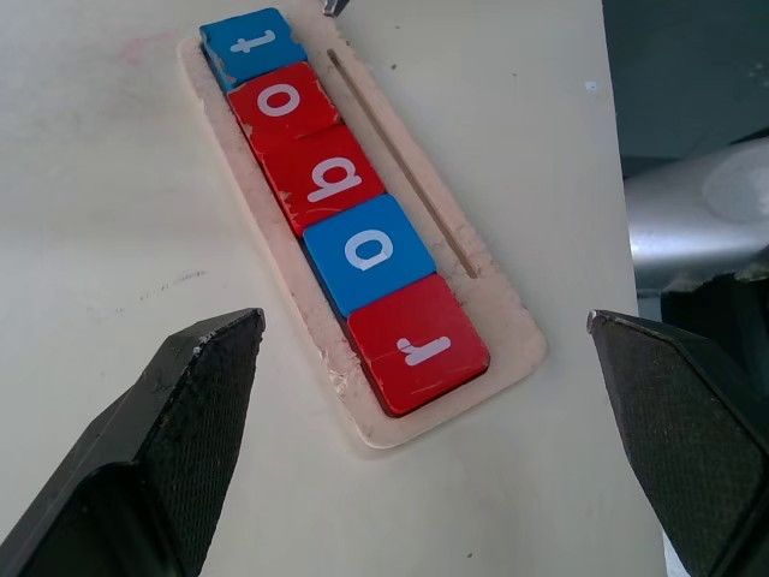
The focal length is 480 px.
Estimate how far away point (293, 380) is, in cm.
13.3
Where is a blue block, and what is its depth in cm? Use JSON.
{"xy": [367, 251], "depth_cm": 14.0}
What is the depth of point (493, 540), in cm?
12.1
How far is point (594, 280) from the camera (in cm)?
15.0
